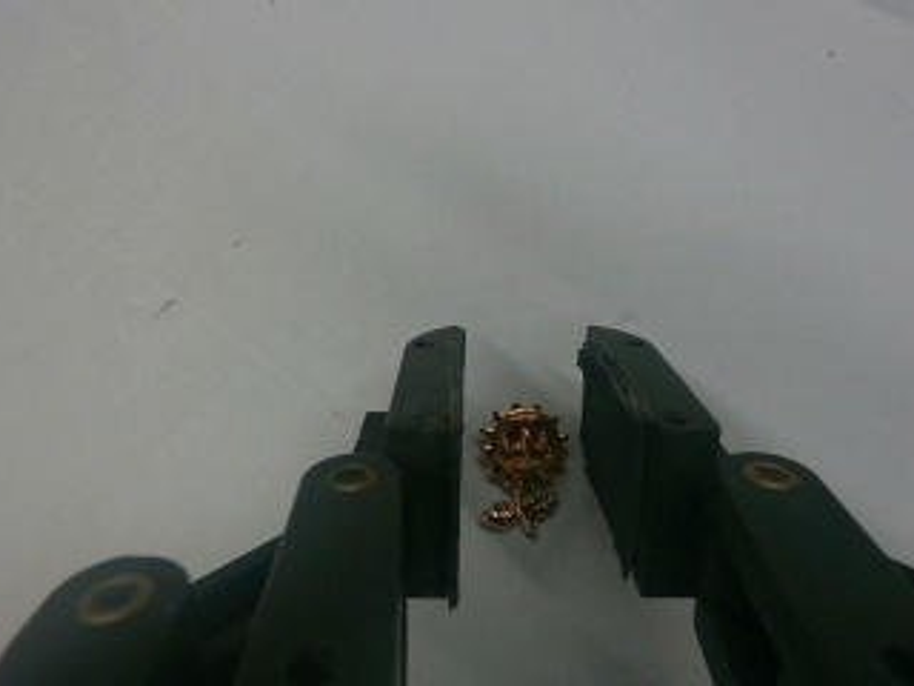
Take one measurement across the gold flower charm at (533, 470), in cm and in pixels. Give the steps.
Actual span ≈ 1.3 cm
Opposite edges: (489, 470), (561, 470)
Apparent span = 561 − 489 = 72 px
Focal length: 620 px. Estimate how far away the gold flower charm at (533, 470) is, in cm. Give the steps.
Distance = focal length × actual span ÷ apparent span = 620 × 1.3 ÷ 72 = 11.2 cm
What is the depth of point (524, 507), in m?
0.106
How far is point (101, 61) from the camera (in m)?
0.146
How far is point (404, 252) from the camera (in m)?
0.125
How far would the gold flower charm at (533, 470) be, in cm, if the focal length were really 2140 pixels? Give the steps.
Distance = focal length × actual span ÷ apparent span = 2140 × 1.3 ÷ 72 = 38.6 cm
